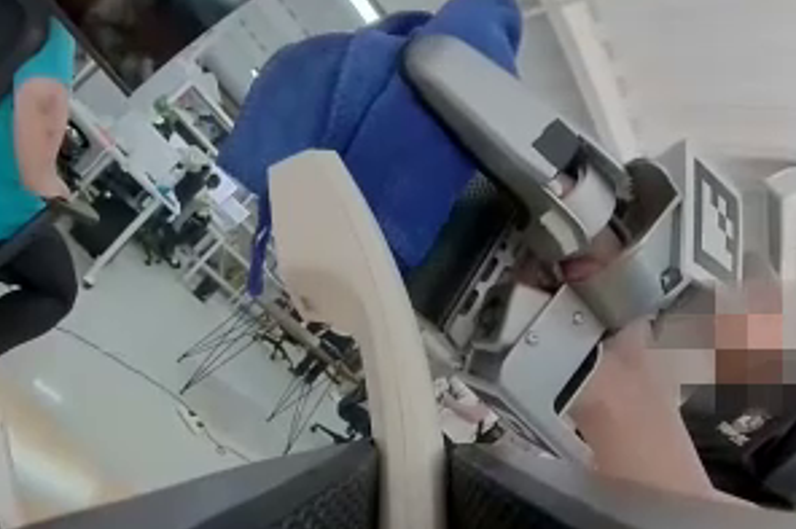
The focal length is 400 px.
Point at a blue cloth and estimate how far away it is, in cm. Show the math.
Position in the image: (337, 92)
Edge pixels: (356, 34), (413, 266)
Apparent size = √((413 - 356)² + (266 - 34)²) = 239 px
Actual size ≈ 9.8 cm
Depth = focal length × actual size / apparent size = 400 × 9.8 / 239 = 16.4 cm
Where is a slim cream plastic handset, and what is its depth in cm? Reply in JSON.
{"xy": [337, 267], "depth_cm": 11.9}
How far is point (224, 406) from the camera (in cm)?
247.3
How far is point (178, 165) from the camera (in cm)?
246.3
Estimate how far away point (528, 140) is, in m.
0.15
